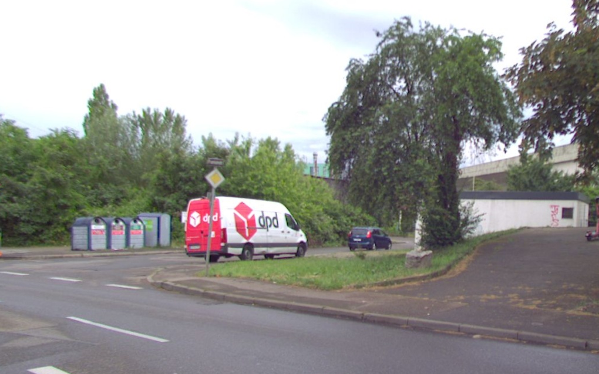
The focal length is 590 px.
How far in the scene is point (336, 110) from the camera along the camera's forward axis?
60.5ft

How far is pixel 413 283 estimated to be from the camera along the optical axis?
1299cm

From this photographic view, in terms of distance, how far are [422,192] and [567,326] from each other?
780cm

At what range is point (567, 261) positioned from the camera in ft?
43.9

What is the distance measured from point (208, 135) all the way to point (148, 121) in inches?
203

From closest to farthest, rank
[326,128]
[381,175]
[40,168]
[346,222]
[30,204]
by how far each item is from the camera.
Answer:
[381,175]
[326,128]
[30,204]
[40,168]
[346,222]

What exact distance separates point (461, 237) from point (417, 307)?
8279 mm

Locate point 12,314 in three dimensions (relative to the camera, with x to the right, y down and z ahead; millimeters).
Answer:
(-4923, 2185, 11055)

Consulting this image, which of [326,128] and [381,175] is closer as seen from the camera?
[381,175]

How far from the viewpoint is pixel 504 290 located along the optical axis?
11367mm

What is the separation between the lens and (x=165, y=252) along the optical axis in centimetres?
3246

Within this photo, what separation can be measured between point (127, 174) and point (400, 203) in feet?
115

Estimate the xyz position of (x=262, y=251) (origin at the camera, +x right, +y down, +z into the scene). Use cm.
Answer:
(-146, 266, 2530)

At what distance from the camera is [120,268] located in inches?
929

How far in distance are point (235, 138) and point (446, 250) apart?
3337 centimetres

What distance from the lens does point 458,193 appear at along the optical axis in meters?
18.2

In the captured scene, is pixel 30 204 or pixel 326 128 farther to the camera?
pixel 30 204

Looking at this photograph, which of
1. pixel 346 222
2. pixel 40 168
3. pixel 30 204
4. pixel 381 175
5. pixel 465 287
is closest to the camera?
pixel 465 287

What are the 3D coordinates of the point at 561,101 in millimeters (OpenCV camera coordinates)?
(3664, -1178, 7812)

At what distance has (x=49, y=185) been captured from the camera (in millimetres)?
37749

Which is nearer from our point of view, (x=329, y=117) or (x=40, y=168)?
(x=329, y=117)

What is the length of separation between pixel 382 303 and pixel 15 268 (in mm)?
17214

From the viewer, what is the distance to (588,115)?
8653mm
